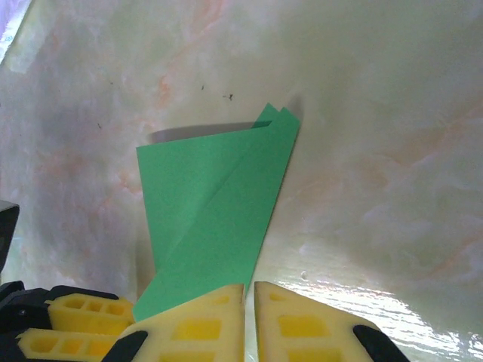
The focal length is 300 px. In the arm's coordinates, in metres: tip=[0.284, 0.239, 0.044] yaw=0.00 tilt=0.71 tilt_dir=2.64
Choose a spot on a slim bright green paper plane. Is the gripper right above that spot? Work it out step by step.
Slim bright green paper plane: pixel (212, 186)
Spot straight below the gripper: (296, 263)
Error right in the image ≈ -0.041 m
Error up in the image ≈ 0.029 m
Image right, in the arm's axes = (cos(yaw), sin(yaw)) = (cos(0.00), sin(0.00)) = (1.000, 0.000)
Image up, in the arm's axes = (-sin(yaw), cos(yaw)) = (0.000, 1.000)
Move = error right · image right + error up · image up = -0.041 · (1.000, 0.000) + 0.029 · (0.000, 1.000) = (-0.041, 0.029) m
Goal = tip + move = (0.284, 0.239) + (-0.041, 0.029) = (0.243, 0.268) m
Distance to move = √((-0.041)² + 0.029²) = 0.050 m
Lined up (within 0.02 m)? 0.050 ≥ 0.02, so no
